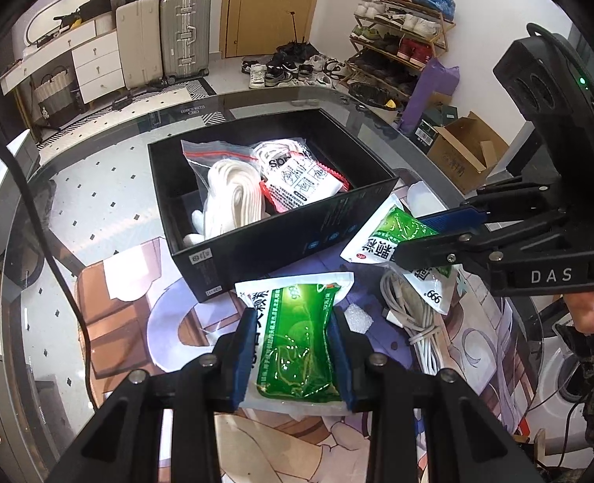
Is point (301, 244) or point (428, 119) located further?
point (428, 119)

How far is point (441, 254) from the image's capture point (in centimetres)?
11.4

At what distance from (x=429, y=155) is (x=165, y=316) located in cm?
148.2

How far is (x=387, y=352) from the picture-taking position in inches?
6.83

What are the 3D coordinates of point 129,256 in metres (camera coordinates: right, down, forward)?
(-0.152, 0.012, 0.181)

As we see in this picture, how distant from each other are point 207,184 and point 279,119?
0.338 ft

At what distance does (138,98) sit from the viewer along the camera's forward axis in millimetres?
1169

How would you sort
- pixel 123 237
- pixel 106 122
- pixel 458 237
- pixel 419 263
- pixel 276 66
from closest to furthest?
pixel 458 237 → pixel 419 263 → pixel 123 237 → pixel 106 122 → pixel 276 66

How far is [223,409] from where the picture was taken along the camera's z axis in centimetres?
6.0

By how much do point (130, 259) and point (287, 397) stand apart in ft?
0.588

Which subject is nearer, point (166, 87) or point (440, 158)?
point (440, 158)

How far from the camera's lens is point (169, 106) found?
338 millimetres

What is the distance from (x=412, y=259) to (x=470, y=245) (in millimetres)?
42

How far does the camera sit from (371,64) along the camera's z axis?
131.8cm

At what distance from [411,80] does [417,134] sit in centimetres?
42.9

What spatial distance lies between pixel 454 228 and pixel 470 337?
0.470 feet

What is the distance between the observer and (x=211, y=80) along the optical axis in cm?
136.0

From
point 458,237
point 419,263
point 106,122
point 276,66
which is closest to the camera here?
point 458,237

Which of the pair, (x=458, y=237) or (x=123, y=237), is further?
(x=123, y=237)

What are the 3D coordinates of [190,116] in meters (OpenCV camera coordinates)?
(-0.180, -0.215, 0.342)

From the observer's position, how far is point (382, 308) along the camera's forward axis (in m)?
0.195

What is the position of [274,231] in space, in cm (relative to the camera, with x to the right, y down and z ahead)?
(-1.4, -0.6, 14.7)

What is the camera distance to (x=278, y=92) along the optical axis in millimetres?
424
